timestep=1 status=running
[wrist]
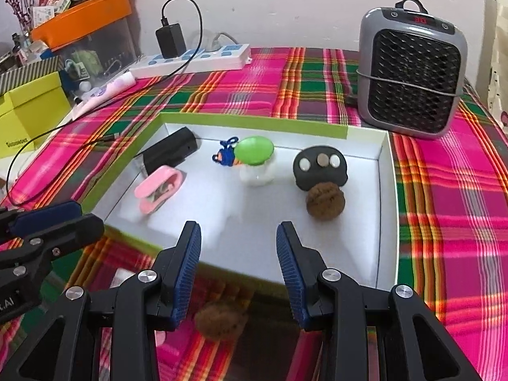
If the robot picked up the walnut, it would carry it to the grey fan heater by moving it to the right in the frame.
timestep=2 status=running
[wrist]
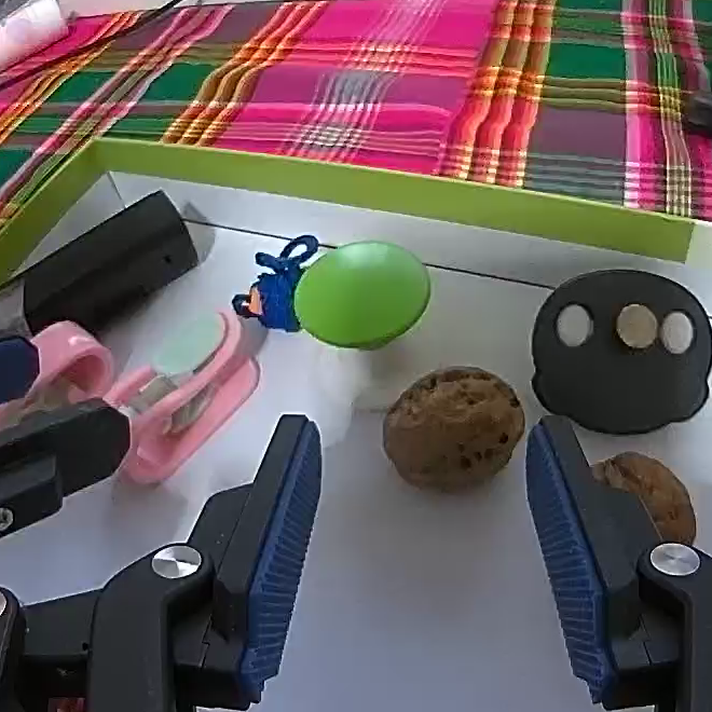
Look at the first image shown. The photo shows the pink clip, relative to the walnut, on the left.
